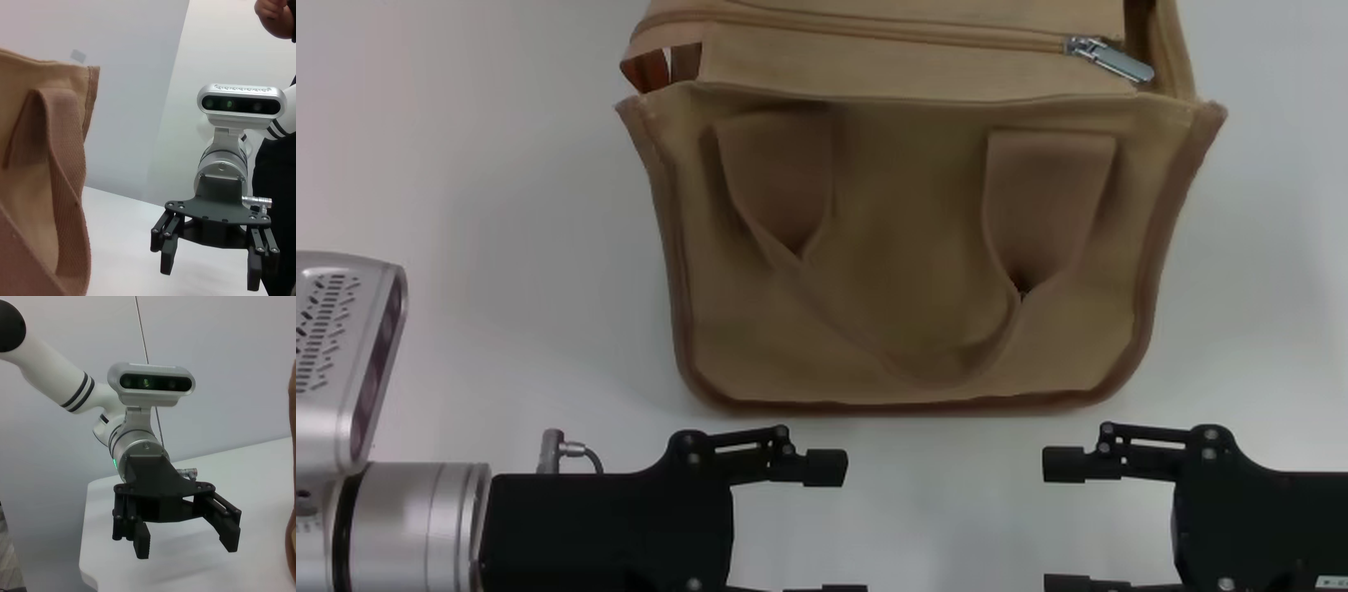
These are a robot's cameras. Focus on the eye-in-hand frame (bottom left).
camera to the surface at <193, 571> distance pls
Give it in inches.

16.6

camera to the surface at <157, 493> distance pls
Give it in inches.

13.2

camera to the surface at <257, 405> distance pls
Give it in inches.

35.3

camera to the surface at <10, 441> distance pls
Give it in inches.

33.3

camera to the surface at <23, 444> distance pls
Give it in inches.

33.5

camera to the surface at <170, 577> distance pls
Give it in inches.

16.5

